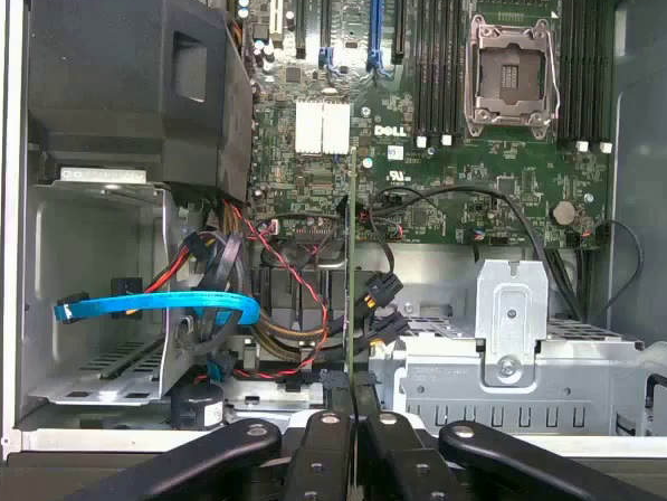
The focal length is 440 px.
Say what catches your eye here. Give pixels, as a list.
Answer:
- ram (356, 256)

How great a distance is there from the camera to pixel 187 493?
8.2 cm

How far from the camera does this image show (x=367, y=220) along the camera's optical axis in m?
0.38

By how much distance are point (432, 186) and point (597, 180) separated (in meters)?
0.15

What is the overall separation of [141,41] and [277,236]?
0.18m

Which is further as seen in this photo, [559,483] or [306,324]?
[306,324]

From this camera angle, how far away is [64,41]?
21.6 centimetres

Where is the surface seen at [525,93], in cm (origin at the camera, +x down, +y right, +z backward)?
(-13.8, 16.9, -38.5)

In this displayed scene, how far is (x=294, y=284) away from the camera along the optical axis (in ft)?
1.22

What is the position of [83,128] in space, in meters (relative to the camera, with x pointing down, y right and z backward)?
(-0.062, -0.127, -0.221)

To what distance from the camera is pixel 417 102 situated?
0.38 meters

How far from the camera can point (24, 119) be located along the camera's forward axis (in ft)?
0.70

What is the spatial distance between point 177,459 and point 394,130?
0.34m

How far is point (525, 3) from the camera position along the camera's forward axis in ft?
1.26

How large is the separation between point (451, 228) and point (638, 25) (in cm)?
24.4

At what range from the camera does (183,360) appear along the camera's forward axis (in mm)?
276

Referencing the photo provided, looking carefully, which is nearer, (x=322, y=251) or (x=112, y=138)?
(x=112, y=138)

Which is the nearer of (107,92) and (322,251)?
(107,92)
